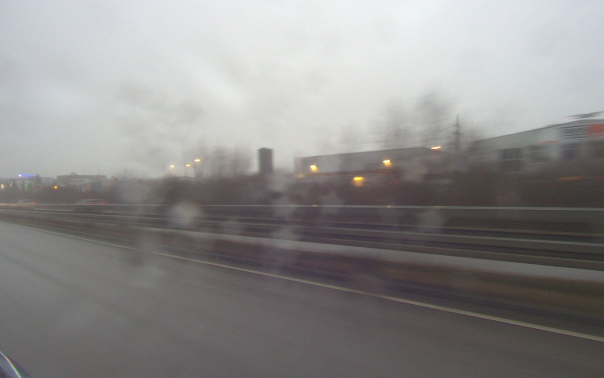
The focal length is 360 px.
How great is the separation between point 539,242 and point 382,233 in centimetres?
237

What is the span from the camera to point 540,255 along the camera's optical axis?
4.76 meters

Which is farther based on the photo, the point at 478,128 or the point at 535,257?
the point at 478,128

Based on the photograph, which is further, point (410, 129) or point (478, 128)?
point (410, 129)

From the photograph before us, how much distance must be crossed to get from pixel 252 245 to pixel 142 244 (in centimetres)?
386

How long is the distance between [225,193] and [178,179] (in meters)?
10.6

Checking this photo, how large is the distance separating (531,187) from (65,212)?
79.4 ft

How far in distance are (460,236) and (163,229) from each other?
9.34m

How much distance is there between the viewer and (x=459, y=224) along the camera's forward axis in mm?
6018

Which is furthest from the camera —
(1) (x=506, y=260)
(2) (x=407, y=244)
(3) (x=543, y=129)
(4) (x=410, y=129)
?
(3) (x=543, y=129)

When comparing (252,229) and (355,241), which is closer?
(355,241)

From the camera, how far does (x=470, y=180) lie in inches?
816

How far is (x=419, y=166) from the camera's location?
71.3 ft

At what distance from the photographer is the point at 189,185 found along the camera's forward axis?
3846cm

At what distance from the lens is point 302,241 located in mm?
7745

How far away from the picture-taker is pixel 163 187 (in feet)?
144

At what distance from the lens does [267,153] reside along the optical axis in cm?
6959

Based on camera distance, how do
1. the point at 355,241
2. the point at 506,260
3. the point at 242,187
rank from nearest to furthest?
the point at 506,260 → the point at 355,241 → the point at 242,187

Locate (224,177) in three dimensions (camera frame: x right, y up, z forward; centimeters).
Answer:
(-701, 100, 3285)

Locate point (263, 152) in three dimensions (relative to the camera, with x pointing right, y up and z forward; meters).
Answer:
(-7.31, 6.66, 69.46)

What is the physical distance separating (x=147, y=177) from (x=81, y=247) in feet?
129

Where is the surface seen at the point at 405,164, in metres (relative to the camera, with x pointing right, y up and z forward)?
(7.34, 1.70, 25.90)

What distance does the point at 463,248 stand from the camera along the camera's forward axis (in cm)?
542
